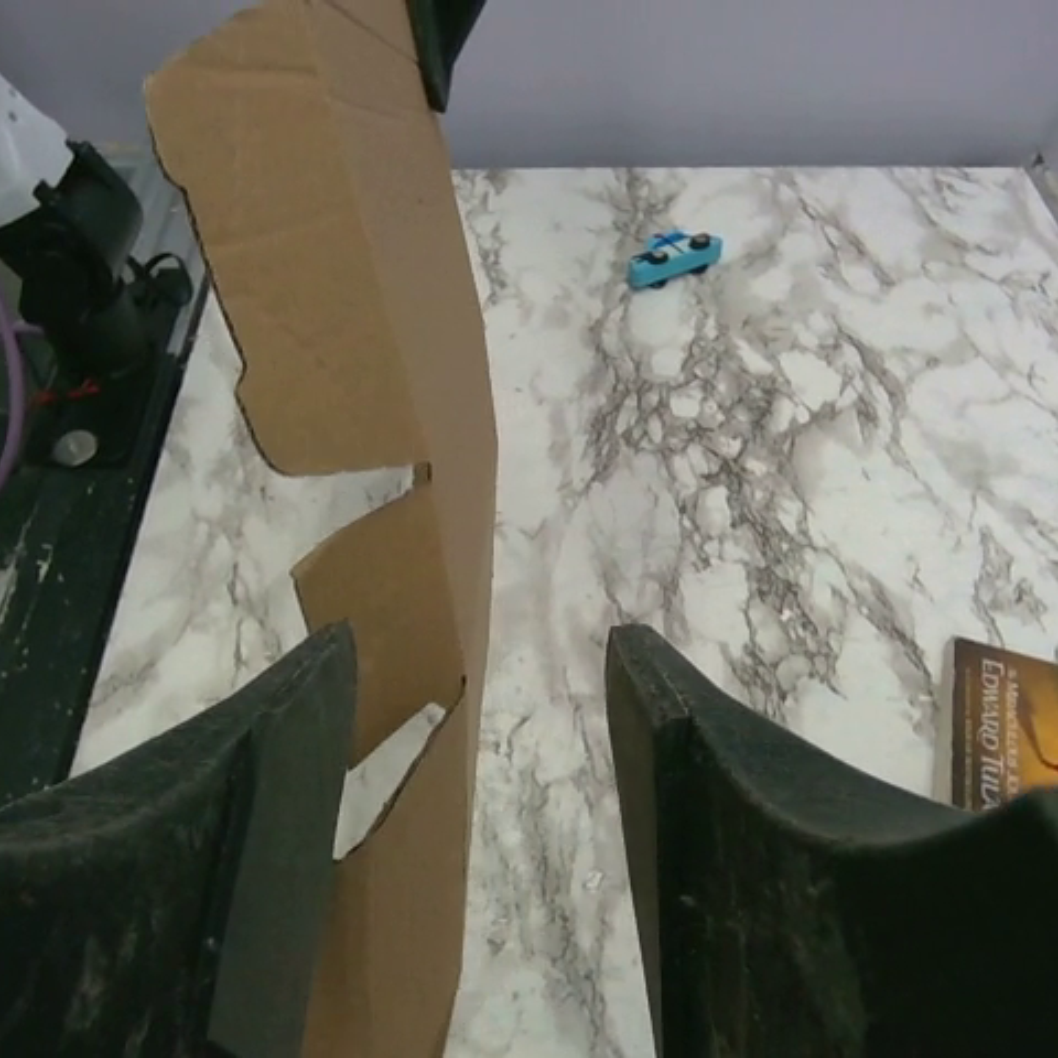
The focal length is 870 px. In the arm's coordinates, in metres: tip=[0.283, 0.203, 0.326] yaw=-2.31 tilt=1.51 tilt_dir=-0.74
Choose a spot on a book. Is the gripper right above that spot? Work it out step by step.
Book: pixel (1037, 721)
Going straight down, the gripper lands at: (490, 966)
Error right in the picture ≈ 0.288 m
Error up in the picture ≈ 0.110 m
Picture right, in the arm's axes = (cos(yaw), sin(yaw)) = (cos(-2.31), sin(-2.31)) = (-0.674, -0.739)
Picture up, in the arm's axes = (-sin(yaw), cos(yaw)) = (0.739, -0.674)
Move = error right × picture right + error up × picture up = 0.288 × (-0.674, -0.739) + 0.110 × (0.739, -0.674) = (-0.113, -0.287) m
Target = tip + move = (0.283, 0.203) + (-0.113, -0.287) = (0.170, -0.084) m
Length of the move = √((-0.113)² + (-0.287)²) = 0.308 m
Lined up (within 0.02 m)? 0.308 ≥ 0.02, so no
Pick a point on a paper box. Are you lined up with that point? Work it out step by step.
Paper box: pixel (298, 133)
Going straight down, the gripper lands at: (490, 966)
Error right in the picture ≈ -0.028 m
Error up in the picture ≈ 0.058 m
Picture right, in the arm's axes = (cos(yaw), sin(yaw)) = (cos(-2.31), sin(-2.31)) = (-0.674, -0.739)
Picture up, in the arm's axes = (-sin(yaw), cos(yaw)) = (0.739, -0.674)
Move = error right × picture right + error up × picture up = -0.028 × (-0.674, -0.739) + 0.058 × (0.739, -0.674) = (0.062, -0.018) m
Target = tip + move = (0.283, 0.203) + (0.062, -0.018) = (0.345, 0.185) m
Length of the move = √(0.062² + (-0.018)²) = 0.065 m
Lined up (within 0.02 m)? 0.065 ≥ 0.02, so no
